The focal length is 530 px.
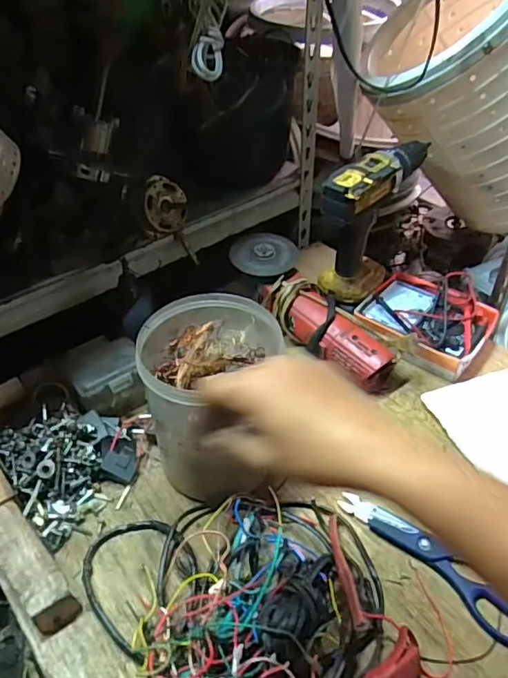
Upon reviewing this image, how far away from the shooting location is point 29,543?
1.629 feet

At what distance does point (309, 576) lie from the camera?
46.8 centimetres

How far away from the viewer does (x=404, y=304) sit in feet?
2.47

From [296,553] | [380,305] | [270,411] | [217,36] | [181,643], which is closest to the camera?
[270,411]

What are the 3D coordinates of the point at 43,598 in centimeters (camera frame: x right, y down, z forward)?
(-18.3, 22.5, 45.9)

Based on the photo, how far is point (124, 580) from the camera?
50.6 cm

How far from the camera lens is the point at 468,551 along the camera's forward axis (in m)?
0.27

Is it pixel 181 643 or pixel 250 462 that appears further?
pixel 181 643

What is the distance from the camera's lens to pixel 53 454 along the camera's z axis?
1.827 ft

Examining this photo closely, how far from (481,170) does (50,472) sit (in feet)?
2.31

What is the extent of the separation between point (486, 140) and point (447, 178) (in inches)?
3.60

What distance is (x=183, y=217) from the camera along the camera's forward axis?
0.77 meters

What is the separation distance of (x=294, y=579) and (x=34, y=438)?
1.032 ft

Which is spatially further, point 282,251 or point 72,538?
point 282,251

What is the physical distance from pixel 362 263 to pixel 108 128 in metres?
0.41

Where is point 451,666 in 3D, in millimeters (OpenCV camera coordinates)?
(167, 276, 446)

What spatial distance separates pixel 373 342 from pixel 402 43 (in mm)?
501

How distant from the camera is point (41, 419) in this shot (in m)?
0.59

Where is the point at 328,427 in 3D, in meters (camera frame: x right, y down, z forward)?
(0.042, 0.050, 0.299)

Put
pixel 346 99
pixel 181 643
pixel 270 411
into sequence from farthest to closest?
pixel 346 99, pixel 181 643, pixel 270 411

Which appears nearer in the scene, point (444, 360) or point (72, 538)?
point (72, 538)

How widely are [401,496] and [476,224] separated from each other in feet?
2.39

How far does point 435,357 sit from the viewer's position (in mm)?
672
